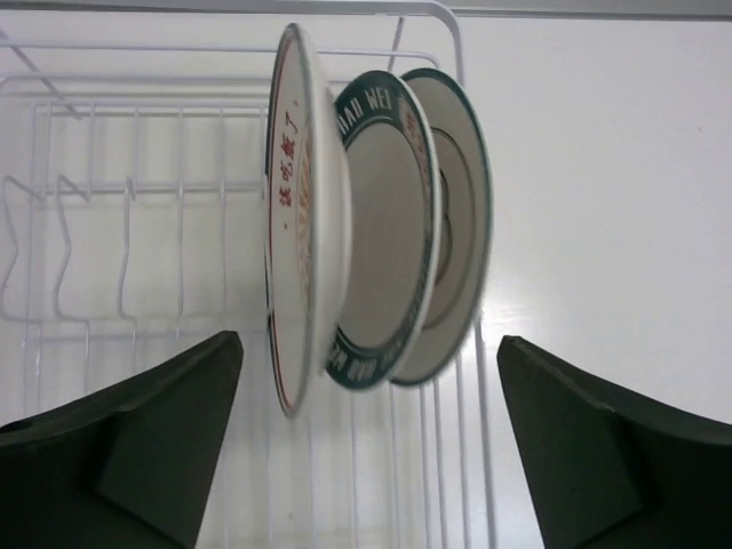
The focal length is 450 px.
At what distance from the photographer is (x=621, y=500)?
76 millimetres

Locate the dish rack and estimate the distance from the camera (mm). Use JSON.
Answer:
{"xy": [138, 52], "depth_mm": 358}

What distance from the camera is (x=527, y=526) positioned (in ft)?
1.156

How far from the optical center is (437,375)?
215 mm

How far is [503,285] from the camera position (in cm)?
37.3

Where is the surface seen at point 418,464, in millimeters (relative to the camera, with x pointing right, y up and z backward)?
(34, -143, -348)

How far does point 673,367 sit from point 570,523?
1.180 feet

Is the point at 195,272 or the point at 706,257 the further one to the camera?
the point at 706,257

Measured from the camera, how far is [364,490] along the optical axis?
0.341 m

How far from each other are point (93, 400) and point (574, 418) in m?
0.099

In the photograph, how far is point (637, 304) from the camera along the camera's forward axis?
1.267ft

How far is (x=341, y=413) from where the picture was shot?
0.345 metres

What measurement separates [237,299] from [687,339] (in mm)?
383

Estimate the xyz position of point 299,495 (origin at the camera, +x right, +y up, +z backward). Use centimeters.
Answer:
(-5.6, -16.1, -33.4)

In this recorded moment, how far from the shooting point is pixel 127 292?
336mm

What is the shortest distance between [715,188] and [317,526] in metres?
0.452

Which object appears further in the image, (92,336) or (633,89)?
(633,89)

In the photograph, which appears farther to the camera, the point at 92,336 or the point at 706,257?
the point at 706,257
